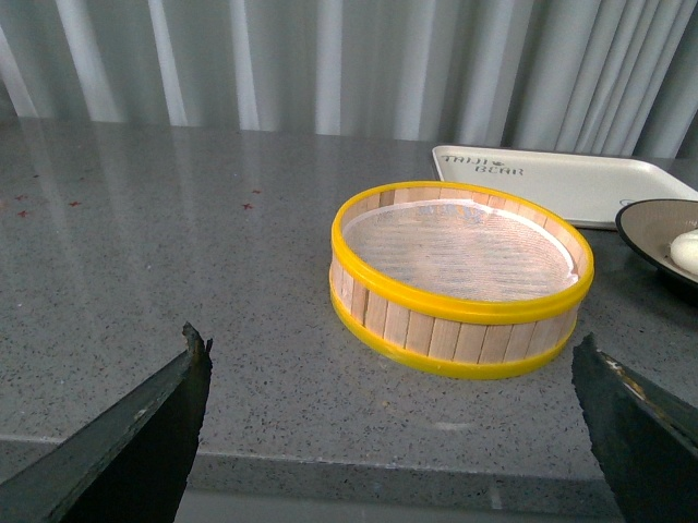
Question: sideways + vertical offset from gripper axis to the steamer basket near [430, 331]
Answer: Right by 4.8 centimetres, then down by 11.9 centimetres.

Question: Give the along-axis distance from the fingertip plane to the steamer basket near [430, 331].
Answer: 16.1 centimetres.

